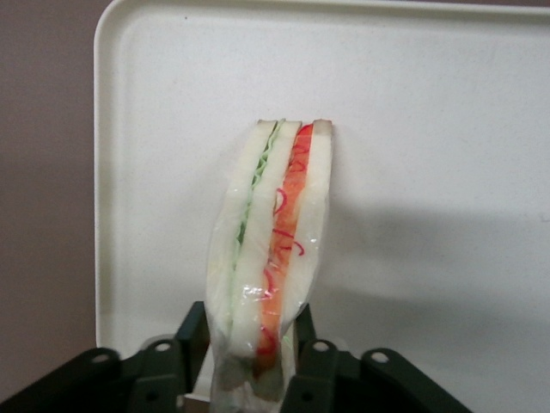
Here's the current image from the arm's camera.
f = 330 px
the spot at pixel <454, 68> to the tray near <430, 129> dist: 36 mm.
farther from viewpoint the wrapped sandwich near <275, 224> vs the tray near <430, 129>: The tray.
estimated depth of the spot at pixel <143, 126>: 221 mm.
